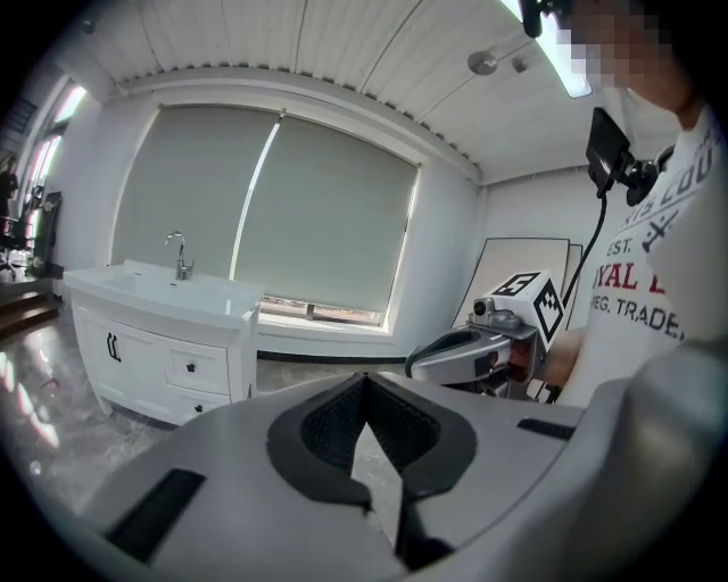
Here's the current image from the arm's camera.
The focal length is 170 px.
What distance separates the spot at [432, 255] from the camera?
The depth is 6.7 feet.
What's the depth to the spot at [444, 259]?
It's about 6.9 feet away.
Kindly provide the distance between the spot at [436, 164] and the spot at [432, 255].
approx 4.0 feet
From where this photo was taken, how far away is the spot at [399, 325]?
Close to 6.6 feet.
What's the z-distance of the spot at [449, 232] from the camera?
Looks like 6.9 feet.
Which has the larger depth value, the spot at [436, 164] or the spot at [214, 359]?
My answer is the spot at [436, 164].
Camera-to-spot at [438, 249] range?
Around 6.8 feet.
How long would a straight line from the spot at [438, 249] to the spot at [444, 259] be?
roughly 0.5 feet
